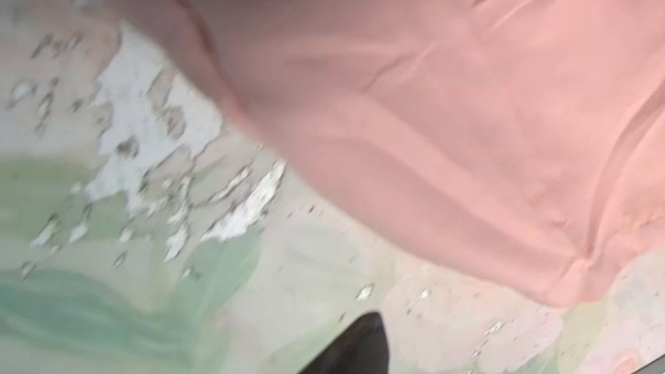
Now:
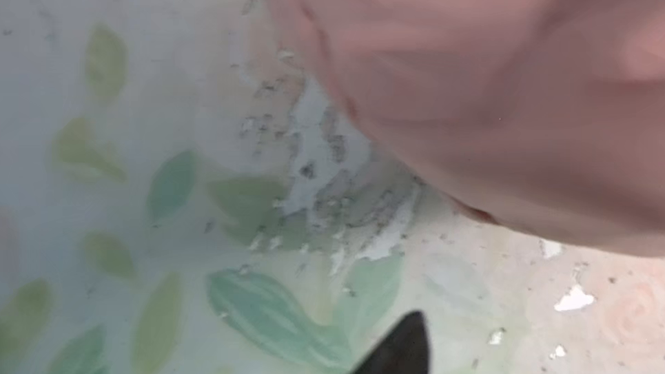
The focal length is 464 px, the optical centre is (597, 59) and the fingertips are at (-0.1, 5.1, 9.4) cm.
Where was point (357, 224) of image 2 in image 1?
[203, 203]
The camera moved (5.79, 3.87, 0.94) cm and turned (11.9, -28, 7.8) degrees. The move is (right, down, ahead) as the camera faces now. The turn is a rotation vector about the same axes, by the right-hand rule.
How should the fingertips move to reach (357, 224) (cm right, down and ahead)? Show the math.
Match in image 1: (203, 203)
Lens distortion: small
With the camera's turn undone = (203, 203) rotated by (-11.9, 28, -7.8) degrees = (502, 303)
Disparity in x = 502 - 357 = 145 px
Pixels from centre = 502 - 597 = -95 px
Depth = (focal length * move right - pixels from centre * move ahead) / disparity = (464 * 5.79 - (-95) * 0.94) / 145 = (2686.56 - (-89.3)) / 145 = 2775.86 / 145 = 19.1 cm
Right of the camera ~ -9.8 cm
Down from the camera ~ 6.3 cm
Offset = (right, down, depth) - fingertips = (-9.8, 6.3, 19.1) - (-0.1, 5.1, 9.4) = (-9.7, 1.2, 9.7) cm
Is that point where the fingertips would close? no
